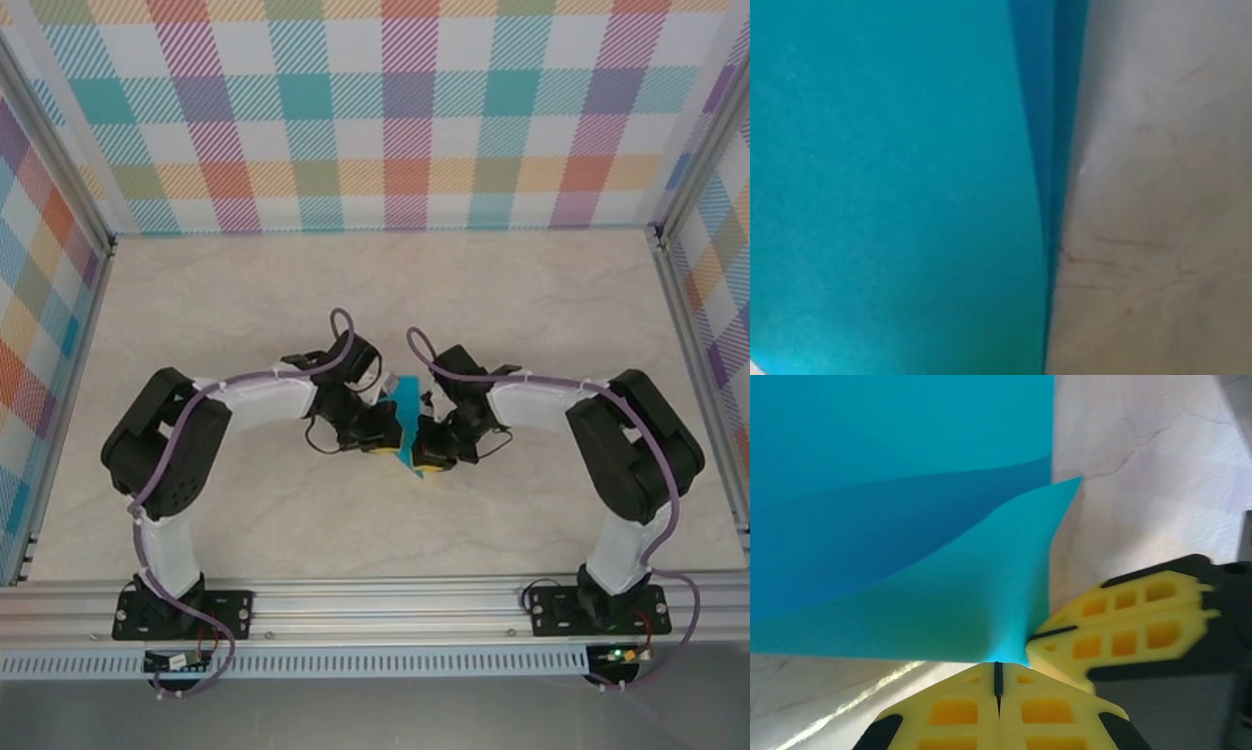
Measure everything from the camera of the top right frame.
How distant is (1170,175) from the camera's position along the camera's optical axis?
57 mm

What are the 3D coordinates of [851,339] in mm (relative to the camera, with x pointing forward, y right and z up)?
(82, -18, -18)

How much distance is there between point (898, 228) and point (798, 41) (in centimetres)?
2.0

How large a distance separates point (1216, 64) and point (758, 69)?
0.042 meters

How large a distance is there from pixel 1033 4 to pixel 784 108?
2.9 centimetres

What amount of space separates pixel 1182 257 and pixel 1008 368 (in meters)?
0.024

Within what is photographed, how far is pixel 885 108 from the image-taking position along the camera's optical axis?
0.064 m

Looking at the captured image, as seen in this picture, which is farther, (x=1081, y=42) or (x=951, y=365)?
(x=951, y=365)

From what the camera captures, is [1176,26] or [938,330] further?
[938,330]

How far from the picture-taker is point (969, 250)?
0.068 meters

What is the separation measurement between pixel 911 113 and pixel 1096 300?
0.078 feet

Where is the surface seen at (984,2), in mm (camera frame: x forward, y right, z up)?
(56, -1, 14)

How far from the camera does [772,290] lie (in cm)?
8.5

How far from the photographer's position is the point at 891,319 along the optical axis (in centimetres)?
7.7

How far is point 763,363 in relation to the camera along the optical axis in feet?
0.300

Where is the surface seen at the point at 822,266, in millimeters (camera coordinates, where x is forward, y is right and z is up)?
(78, -20, -9)

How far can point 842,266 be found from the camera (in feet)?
0.252

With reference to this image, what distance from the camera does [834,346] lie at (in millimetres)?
84

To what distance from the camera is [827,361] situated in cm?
8.6
